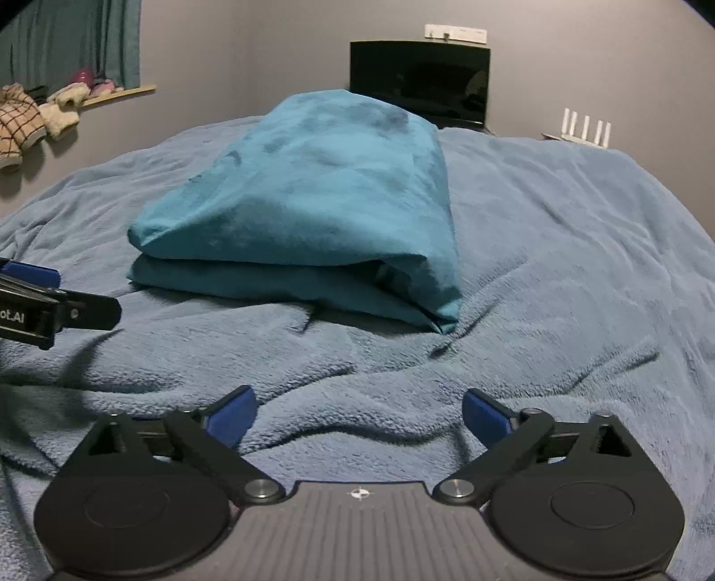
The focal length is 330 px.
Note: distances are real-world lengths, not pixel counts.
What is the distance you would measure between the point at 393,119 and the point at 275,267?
28.4cm

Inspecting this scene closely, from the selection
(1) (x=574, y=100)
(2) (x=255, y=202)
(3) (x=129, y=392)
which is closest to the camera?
(3) (x=129, y=392)

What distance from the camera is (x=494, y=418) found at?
101 millimetres

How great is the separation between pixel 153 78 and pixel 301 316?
97.86 inches

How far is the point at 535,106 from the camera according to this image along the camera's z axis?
157.2cm

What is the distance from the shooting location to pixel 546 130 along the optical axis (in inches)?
64.11

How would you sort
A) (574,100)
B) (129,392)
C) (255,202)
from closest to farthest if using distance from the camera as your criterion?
(129,392)
(255,202)
(574,100)

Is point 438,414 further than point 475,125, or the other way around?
point 475,125

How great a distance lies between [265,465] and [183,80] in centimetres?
272.9

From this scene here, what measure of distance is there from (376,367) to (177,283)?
0.611ft

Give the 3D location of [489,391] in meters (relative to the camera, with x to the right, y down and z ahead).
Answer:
(0.076, 0.049, 0.188)

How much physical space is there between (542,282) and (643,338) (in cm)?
11.2

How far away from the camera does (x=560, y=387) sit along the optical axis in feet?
0.599

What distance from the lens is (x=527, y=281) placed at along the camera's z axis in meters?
0.271

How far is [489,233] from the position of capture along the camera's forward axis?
0.358 metres

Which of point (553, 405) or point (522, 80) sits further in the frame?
point (522, 80)

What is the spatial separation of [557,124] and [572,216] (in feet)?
5.814

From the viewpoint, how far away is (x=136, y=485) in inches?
1.85

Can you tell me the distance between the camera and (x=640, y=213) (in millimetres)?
423

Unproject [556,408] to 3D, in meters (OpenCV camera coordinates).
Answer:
(0.114, 0.058, 0.169)

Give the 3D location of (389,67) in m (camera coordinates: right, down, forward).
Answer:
(0.157, -1.535, 1.688)

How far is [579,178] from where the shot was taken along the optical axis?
1.689ft

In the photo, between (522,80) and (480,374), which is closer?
(480,374)
